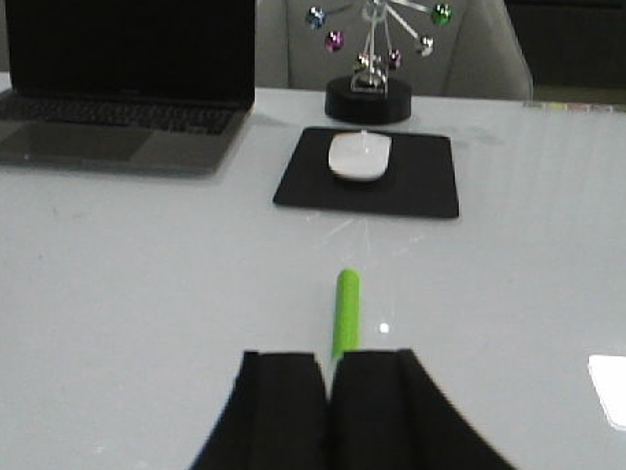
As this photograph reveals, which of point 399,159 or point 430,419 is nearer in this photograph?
point 430,419

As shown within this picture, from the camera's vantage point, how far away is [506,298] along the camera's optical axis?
47.3 centimetres

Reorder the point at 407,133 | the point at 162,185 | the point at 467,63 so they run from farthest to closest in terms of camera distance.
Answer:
1. the point at 467,63
2. the point at 407,133
3. the point at 162,185

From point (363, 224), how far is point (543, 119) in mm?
371

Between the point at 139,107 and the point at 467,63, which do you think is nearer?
the point at 139,107

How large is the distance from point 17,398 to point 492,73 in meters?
0.77

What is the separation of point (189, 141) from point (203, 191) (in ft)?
0.34

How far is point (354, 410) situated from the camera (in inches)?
3.93

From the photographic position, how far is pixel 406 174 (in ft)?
2.15

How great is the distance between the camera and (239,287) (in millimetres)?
476

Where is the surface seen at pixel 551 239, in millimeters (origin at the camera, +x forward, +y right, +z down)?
(550, 194, 3)

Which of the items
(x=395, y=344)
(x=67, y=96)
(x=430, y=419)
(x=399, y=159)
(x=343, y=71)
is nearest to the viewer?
(x=430, y=419)

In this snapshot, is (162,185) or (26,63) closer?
(162,185)

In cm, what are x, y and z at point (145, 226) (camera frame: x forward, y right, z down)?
(54.9, -13.6, -0.7)

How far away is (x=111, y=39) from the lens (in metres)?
0.80

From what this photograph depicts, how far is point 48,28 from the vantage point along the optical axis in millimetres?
807

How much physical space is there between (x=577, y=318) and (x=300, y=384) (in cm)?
39.3

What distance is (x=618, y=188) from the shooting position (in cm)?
64.7

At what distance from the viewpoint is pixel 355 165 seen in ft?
2.05

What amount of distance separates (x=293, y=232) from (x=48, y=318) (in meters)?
0.20

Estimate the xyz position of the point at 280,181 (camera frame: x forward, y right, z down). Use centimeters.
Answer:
(63.7, -3.1, -5.1)

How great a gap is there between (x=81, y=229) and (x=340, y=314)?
24.0 cm

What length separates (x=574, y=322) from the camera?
449 mm
